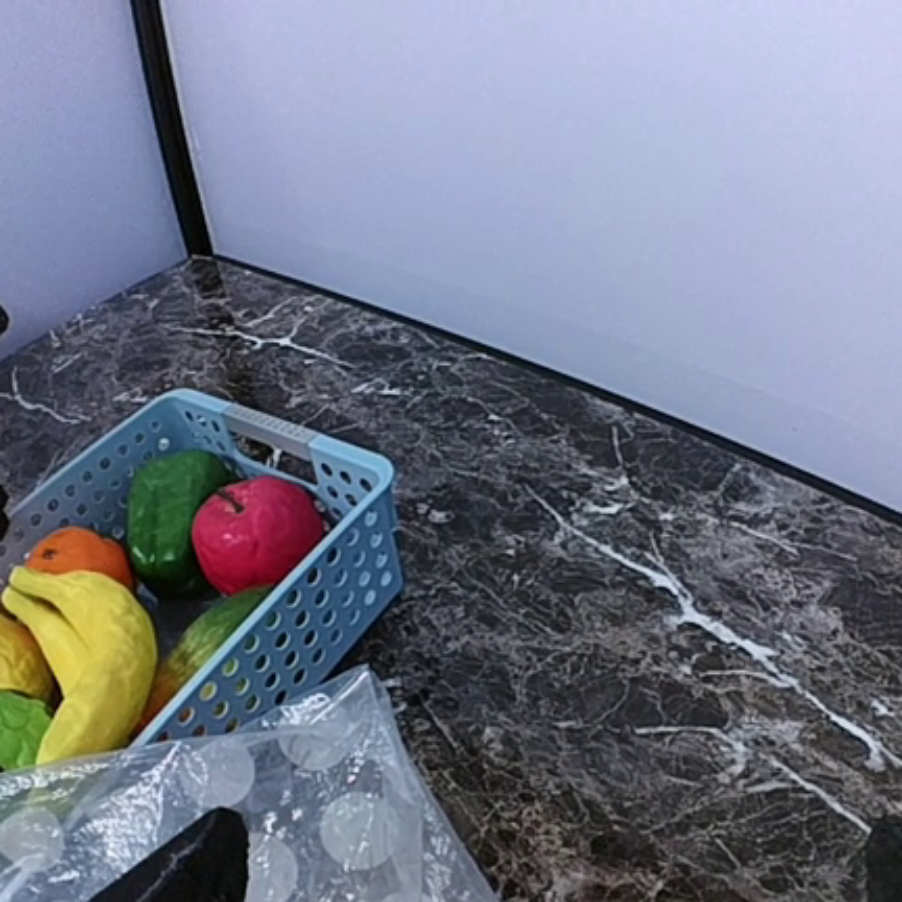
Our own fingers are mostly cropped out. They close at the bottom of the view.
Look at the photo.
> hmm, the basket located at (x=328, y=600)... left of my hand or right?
Left.
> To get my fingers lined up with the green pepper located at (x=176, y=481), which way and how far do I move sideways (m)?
Left by 0.226 m.
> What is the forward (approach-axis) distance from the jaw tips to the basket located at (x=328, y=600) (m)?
Around 0.223 m.
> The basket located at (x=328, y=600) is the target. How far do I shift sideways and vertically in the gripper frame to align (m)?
Left by 0.112 m, down by 0.103 m.
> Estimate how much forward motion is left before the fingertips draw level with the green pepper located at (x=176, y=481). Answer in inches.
Around 11.5 in.
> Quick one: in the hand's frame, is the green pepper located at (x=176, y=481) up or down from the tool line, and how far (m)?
Down by 0.068 m.
